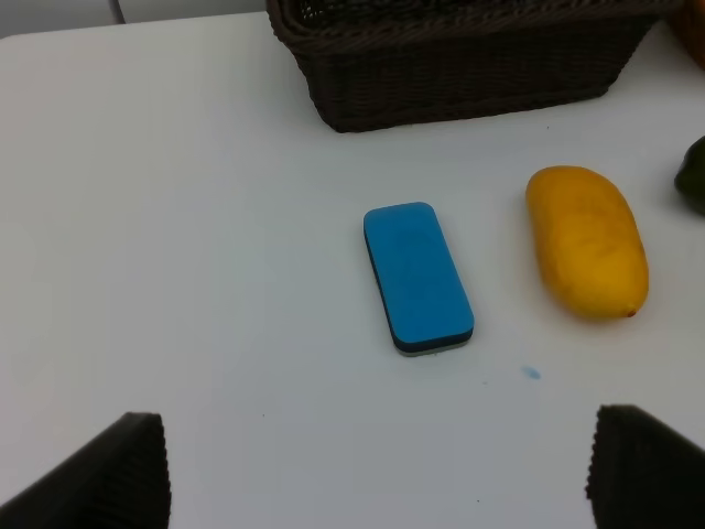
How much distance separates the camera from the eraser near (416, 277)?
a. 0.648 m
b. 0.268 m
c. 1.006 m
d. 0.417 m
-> d. 0.417 m
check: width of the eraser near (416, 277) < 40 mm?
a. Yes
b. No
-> b. No
